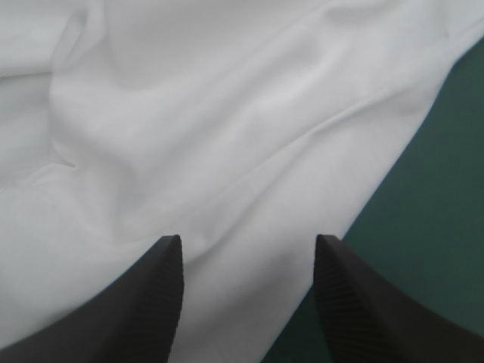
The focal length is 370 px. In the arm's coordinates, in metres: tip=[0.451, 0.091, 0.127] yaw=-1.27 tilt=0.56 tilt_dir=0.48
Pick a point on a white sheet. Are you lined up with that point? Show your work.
White sheet: at (236, 126)
Going straight down, the gripper lands at: (252, 256)
Offset right in the image ≈ -0.009 m
Offset up in the image ≈ 0.058 m
Image right, in the arm's axes = (cos(yaw), sin(yaw)) = (cos(-1.27), sin(-1.27)) = (0.296, -0.955)
Image up, in the arm's axes = (-sin(yaw), cos(yaw)) = (0.955, 0.296)
Move = offset right × image right + offset up × image up = -0.009 × (0.296, -0.955) + 0.058 × (0.955, 0.296) = (0.053, 0.026) m
Target = tip + move = (0.451, 0.091) + (0.053, 0.026) = (0.504, 0.117) m
Length of the move = √(0.053² + 0.026²) = 0.059 m
Lined up (within 0.02 m)? 0.059 ≥ 0.02, so no
